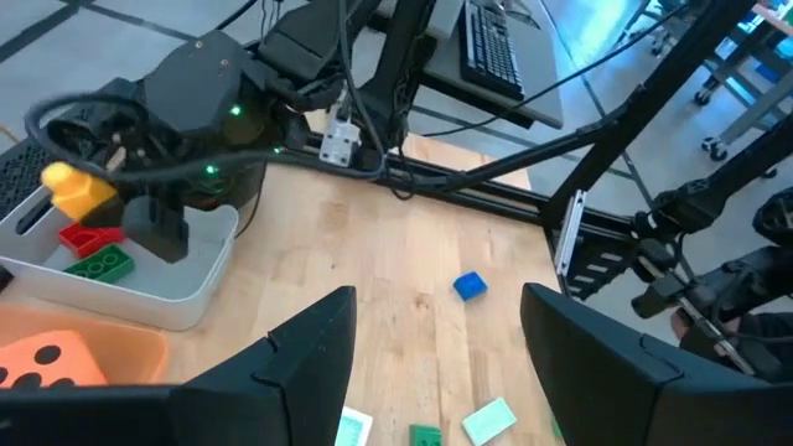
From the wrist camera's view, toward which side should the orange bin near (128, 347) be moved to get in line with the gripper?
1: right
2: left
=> 1
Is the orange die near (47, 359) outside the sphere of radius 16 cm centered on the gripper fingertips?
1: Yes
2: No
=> 1
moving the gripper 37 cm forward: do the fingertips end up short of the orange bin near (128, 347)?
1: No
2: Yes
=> 1
